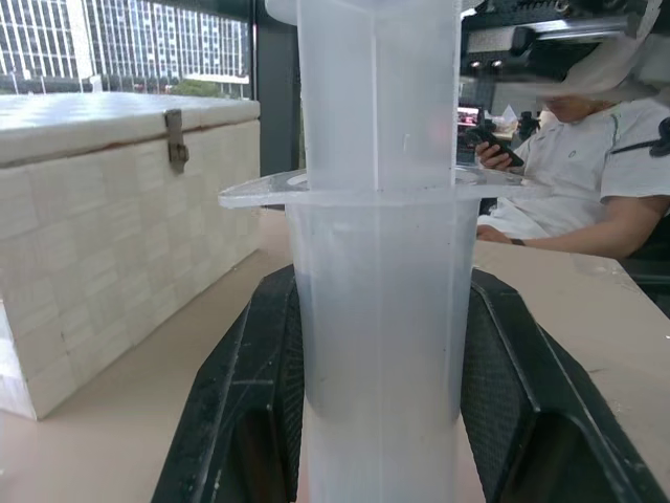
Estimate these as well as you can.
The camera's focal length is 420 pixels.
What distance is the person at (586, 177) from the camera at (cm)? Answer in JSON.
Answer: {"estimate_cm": 93.1}
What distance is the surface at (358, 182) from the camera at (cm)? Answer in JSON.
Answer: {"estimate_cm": 7.1}
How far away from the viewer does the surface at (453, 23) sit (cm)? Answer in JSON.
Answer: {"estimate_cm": 6.6}
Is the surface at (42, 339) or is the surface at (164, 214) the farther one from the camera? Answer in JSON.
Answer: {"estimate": "surface at (164, 214)"}
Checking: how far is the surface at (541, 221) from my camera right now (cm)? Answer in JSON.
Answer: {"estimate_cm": 93.7}
